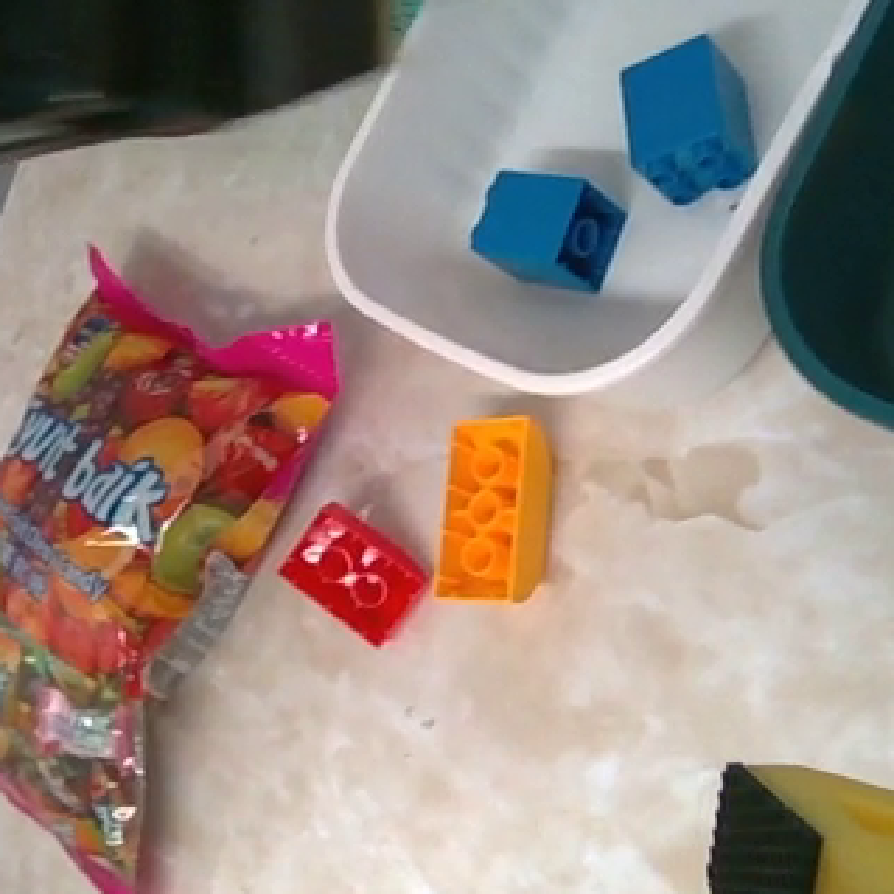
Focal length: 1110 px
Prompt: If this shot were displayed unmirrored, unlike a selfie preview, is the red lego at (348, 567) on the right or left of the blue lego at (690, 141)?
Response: Left

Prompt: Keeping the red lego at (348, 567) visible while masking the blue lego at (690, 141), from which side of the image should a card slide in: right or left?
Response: Right

